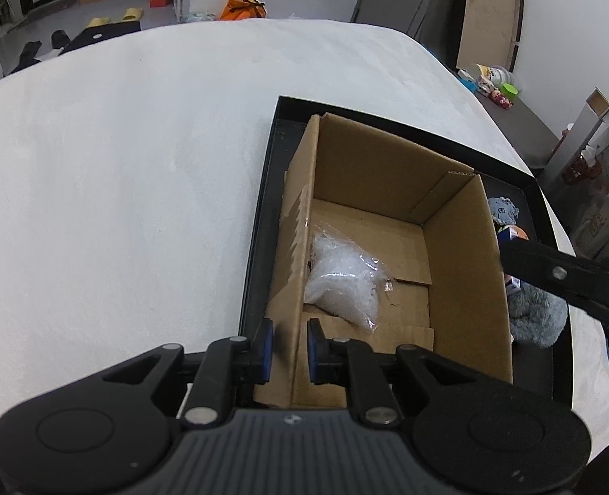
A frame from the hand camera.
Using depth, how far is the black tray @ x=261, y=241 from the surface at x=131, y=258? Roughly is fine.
12 cm

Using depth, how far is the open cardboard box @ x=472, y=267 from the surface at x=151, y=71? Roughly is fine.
46 cm

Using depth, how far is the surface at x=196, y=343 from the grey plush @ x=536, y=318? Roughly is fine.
32 cm

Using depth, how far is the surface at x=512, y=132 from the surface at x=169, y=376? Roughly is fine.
79 cm

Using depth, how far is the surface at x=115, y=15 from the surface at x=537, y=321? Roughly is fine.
225 cm

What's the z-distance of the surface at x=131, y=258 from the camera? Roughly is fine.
23 cm

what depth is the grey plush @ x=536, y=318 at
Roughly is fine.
24 cm

